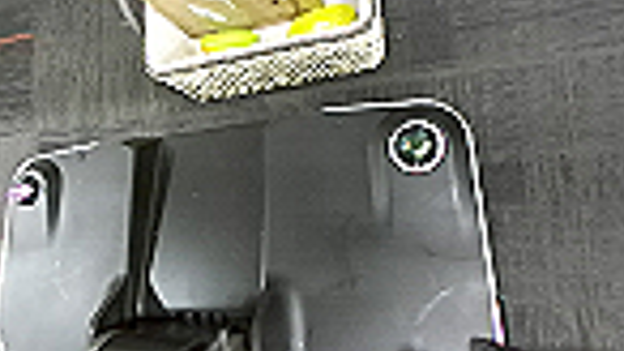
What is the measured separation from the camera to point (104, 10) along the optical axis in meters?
0.844

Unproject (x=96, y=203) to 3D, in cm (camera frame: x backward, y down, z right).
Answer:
(-49.5, 3.8, -29.7)

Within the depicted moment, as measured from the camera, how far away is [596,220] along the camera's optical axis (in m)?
0.590

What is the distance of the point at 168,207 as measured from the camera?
20.11 inches

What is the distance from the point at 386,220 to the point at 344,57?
318 millimetres

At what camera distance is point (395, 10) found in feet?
2.247

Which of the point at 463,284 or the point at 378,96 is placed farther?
the point at 378,96

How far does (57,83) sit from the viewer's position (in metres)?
0.866

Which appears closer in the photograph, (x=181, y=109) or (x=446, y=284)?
(x=446, y=284)

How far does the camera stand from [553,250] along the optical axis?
60.1cm

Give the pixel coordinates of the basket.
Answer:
(271, 36)

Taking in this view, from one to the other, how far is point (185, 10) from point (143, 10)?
26.6 centimetres

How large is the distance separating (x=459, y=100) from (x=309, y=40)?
28.2 cm

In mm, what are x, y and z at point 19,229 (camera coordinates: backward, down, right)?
(-518, 78, -429)

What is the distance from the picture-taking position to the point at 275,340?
414 millimetres

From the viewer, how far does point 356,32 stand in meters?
0.531

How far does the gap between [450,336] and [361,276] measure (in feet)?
0.330
